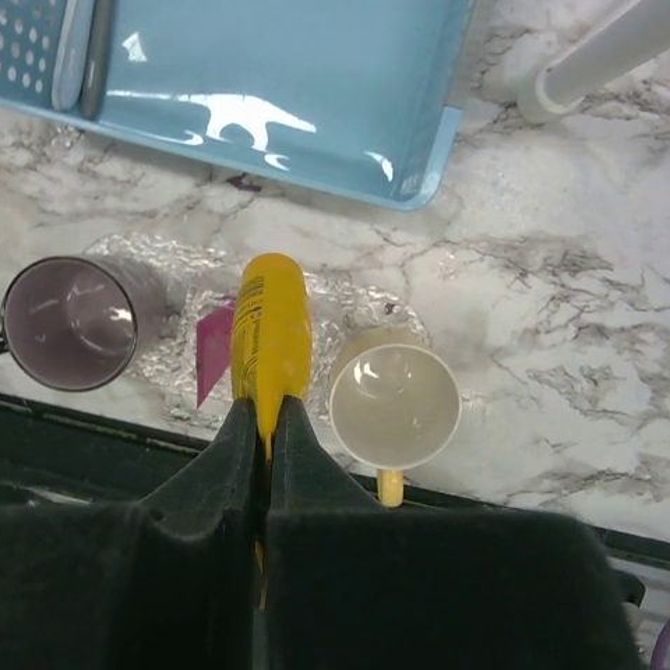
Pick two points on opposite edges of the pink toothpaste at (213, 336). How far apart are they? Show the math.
Real span ≈ 4.9 cm
Edge pixels: (209, 392), (216, 307)
Span in pixels = √((216 − 209)² + (392 − 307)²) = 85 px
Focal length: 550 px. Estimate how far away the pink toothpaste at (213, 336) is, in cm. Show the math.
Distance = focal length × real span ÷ span in pixels = 550 × 4.9 ÷ 85 = 31.7 cm
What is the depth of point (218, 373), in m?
0.30
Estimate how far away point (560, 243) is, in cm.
41.1
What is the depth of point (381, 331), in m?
0.37
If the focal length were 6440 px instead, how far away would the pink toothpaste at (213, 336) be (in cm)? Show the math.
Distance = focal length × real span ÷ span in pixels = 6440 × 4.9 ÷ 85 = 371.2 cm
